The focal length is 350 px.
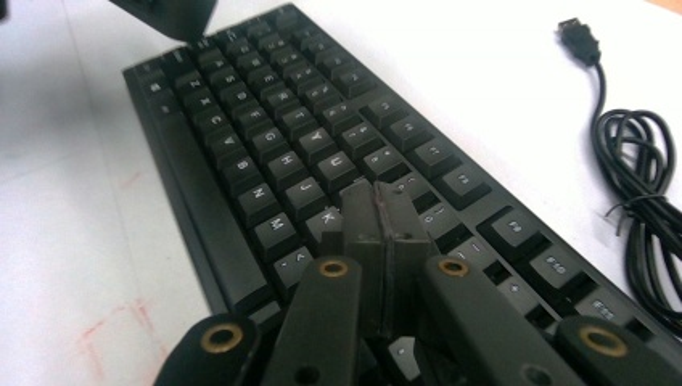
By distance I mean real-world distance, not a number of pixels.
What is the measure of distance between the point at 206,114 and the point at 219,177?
0.043 metres

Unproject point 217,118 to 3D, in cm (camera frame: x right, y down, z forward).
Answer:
(-6.5, -4.0, 18.6)

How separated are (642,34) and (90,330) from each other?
371 mm

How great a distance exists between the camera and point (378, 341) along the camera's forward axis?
108 millimetres

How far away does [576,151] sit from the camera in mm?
185

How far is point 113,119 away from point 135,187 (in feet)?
0.206

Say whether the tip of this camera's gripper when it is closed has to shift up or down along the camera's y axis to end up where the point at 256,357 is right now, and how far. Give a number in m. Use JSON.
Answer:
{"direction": "down", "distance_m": 0.019}

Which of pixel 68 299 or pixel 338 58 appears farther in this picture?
pixel 338 58

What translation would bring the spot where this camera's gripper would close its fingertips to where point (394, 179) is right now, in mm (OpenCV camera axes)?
(15, -12, 44)

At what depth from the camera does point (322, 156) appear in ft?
0.545

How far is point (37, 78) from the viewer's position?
248mm

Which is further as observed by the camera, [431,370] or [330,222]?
[330,222]

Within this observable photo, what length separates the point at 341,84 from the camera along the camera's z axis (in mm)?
194

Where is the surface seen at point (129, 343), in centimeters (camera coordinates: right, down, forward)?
(-8.5, 6.1, 14.0)

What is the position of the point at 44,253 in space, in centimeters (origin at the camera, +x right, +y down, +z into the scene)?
(-14.2, 2.9, 16.6)

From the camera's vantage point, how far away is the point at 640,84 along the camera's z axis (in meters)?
0.214

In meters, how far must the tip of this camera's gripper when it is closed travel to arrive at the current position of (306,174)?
0.055

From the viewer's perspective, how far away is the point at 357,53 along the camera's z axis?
244 mm

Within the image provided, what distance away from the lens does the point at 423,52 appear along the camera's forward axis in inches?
9.49

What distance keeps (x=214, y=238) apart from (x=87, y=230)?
78 mm

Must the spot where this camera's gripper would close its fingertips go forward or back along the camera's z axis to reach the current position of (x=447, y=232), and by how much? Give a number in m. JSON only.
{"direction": "forward", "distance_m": 0.023}

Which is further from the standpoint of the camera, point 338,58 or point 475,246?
point 338,58

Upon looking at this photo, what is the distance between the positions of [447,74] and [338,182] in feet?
0.404

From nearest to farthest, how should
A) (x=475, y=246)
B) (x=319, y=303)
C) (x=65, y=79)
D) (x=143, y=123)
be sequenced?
(x=319, y=303), (x=475, y=246), (x=143, y=123), (x=65, y=79)

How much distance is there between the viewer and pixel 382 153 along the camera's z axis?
0.527 ft

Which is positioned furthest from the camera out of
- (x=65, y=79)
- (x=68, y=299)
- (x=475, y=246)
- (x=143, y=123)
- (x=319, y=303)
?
(x=65, y=79)

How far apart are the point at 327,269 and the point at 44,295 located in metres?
0.156
